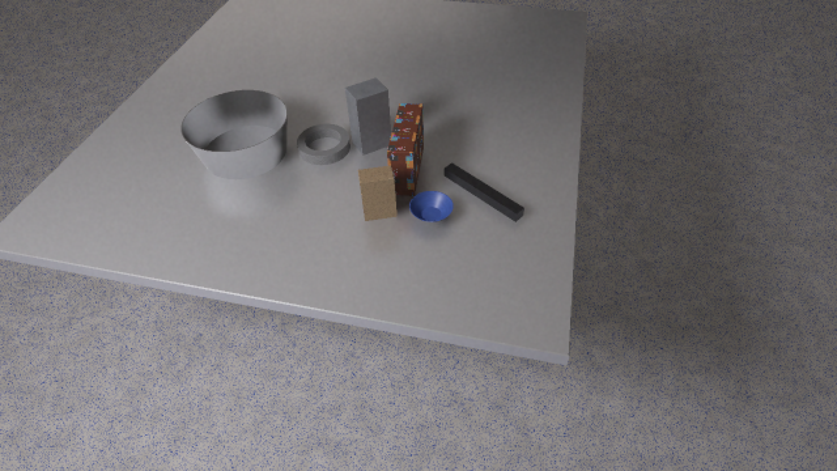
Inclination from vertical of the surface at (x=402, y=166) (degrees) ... 0
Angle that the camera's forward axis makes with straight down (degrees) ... 42
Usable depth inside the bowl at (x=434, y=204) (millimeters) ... 21
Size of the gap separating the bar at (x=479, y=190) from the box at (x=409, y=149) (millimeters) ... 51
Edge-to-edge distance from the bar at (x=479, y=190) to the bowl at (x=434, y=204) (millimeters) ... 56
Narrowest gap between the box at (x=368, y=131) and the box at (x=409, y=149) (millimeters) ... 21
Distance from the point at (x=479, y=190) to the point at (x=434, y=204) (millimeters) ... 89
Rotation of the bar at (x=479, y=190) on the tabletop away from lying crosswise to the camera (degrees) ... 46
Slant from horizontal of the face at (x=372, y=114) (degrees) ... 90
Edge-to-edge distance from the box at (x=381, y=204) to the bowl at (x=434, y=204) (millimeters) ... 24
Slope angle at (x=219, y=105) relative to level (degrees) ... 78
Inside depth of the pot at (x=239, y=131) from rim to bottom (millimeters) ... 80
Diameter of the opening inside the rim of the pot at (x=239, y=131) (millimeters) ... 207
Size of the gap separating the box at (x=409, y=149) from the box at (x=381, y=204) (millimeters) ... 24
